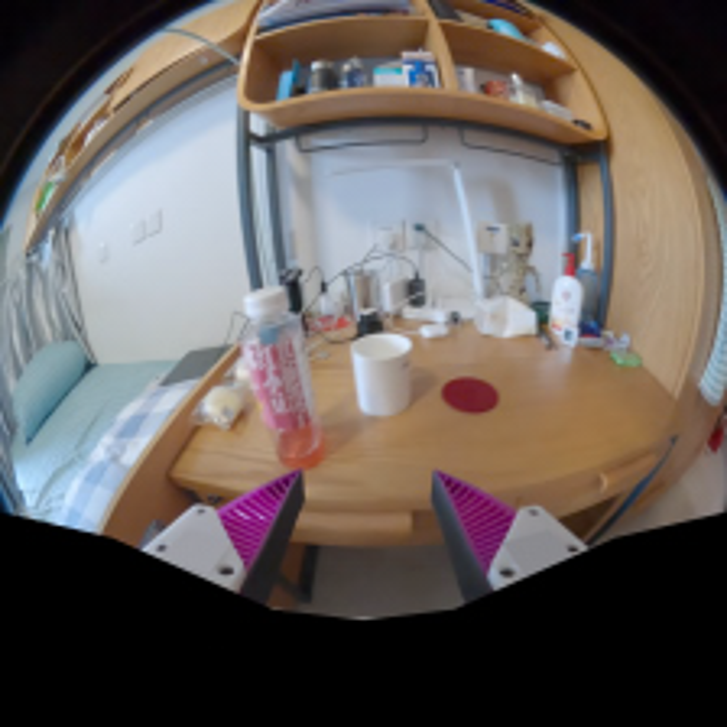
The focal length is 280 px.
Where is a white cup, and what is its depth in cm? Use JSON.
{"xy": [384, 374], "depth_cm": 33.2}
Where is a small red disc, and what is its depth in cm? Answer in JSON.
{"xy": [472, 397], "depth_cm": 38.2}
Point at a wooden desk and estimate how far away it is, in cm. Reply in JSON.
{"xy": [488, 455], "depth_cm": 28.4}
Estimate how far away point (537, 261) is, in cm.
66.7
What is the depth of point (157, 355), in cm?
90.8
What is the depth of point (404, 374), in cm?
34.2
